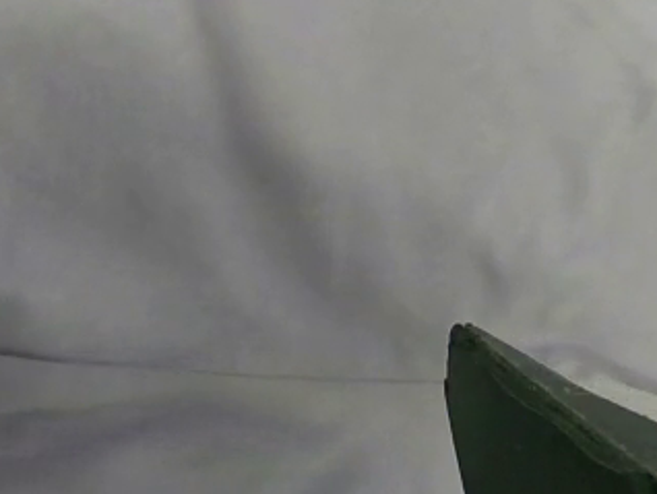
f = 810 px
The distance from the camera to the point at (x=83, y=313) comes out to 0.187 meters.
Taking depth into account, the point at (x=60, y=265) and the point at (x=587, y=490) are 0.130 meters apart.
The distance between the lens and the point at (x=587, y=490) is 0.092 meters.
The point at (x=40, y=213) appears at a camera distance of 0.178 meters.
